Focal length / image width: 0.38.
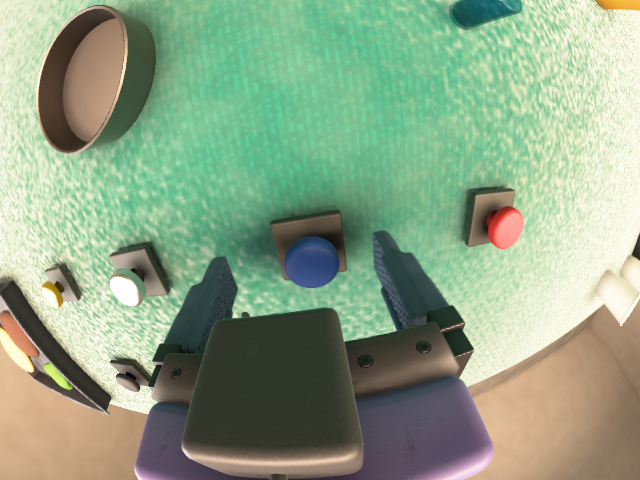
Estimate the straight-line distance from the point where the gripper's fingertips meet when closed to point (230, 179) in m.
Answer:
0.076

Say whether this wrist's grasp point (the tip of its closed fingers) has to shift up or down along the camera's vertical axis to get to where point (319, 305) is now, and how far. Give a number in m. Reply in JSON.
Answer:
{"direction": "down", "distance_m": 0.046}

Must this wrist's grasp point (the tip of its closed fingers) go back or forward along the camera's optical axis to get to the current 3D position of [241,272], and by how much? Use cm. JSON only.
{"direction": "forward", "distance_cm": 4.0}

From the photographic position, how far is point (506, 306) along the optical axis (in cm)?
25.9

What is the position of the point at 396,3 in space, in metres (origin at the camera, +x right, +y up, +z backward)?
(0.052, 0.162, -0.105)

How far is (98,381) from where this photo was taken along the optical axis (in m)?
0.314

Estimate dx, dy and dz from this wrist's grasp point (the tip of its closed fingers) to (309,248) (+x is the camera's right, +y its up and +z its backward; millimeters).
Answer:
(6, 9, 10)

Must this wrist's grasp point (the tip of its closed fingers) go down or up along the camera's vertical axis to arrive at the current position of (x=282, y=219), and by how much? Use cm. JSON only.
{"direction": "up", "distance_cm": 2.9}

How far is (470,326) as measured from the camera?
26.7 centimetres

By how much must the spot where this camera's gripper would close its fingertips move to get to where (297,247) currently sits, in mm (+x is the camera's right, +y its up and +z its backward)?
(-1, 10, 9)

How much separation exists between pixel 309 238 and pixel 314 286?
33mm

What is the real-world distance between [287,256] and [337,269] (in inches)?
1.31

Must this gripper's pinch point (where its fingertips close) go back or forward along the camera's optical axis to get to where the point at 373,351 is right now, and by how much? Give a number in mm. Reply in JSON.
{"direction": "back", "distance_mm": 92}

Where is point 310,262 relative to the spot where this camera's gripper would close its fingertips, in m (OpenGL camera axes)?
(0.006, 0.000, 0.005)

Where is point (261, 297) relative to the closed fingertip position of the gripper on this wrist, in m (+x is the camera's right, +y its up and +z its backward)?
(-0.040, -0.037, -0.054)

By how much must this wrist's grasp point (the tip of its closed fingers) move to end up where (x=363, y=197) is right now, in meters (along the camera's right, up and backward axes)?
(0.044, 0.045, -0.017)

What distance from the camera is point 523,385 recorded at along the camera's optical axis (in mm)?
2247

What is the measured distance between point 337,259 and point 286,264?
0.032 metres

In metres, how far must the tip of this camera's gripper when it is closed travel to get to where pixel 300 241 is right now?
0.015

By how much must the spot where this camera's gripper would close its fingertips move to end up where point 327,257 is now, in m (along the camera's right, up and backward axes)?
(0.017, 0.004, 0.006)
